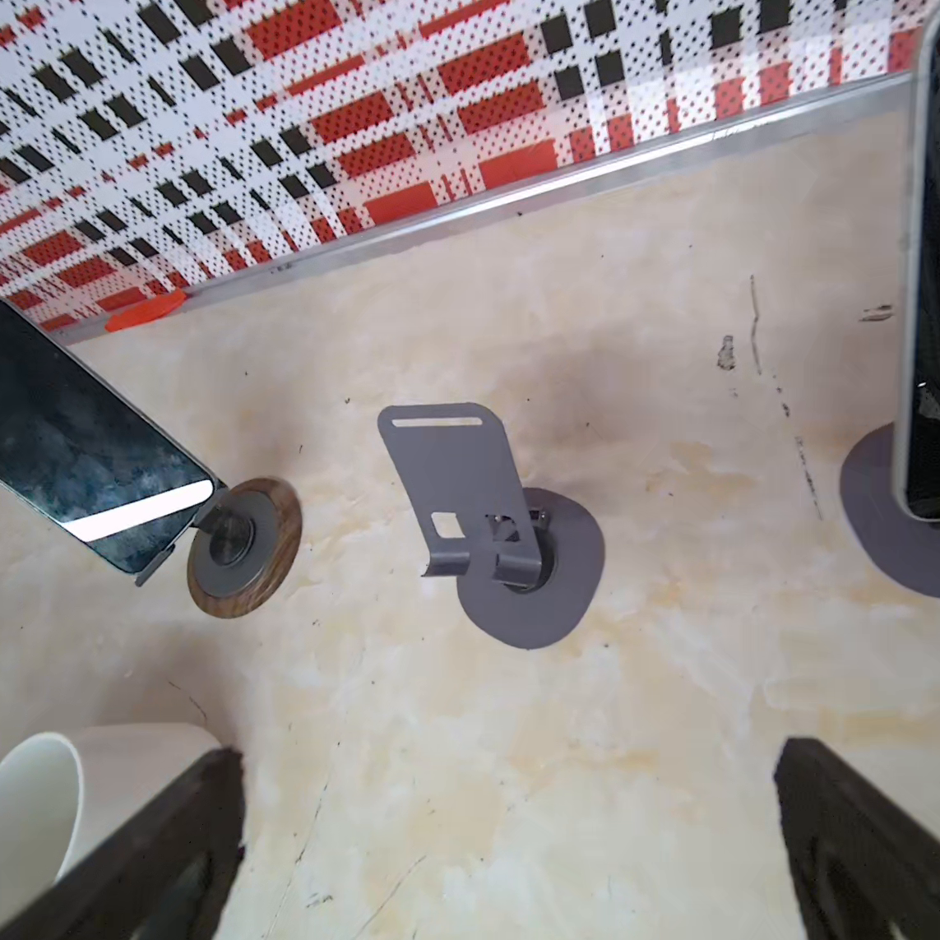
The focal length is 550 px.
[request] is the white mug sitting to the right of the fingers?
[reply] No.
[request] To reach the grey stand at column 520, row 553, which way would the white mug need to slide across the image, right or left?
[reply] Right.
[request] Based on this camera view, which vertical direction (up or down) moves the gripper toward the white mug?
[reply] Down.
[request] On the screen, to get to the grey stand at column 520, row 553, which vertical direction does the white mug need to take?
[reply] Up.
